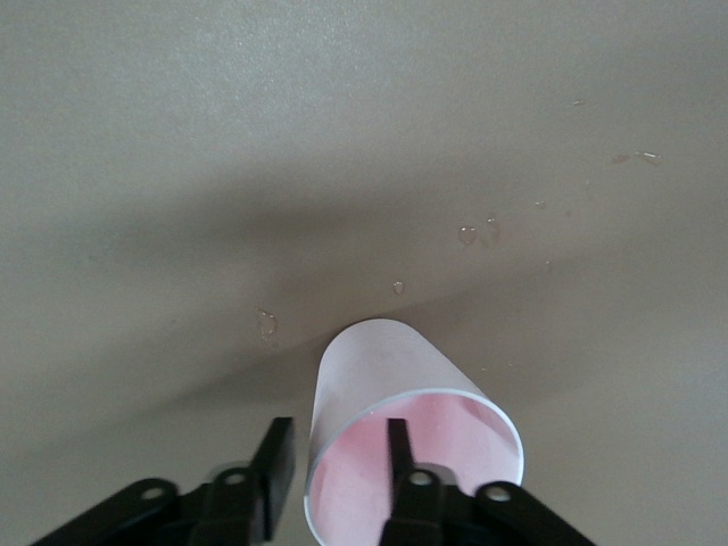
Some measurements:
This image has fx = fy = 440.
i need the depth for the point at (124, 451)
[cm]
21.2 cm.
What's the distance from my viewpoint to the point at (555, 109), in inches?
7.9 in.
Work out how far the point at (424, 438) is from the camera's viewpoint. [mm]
205 mm.
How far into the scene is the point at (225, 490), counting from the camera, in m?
0.111 m.
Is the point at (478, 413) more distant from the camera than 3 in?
Yes.
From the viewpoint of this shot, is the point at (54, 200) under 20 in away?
Yes.
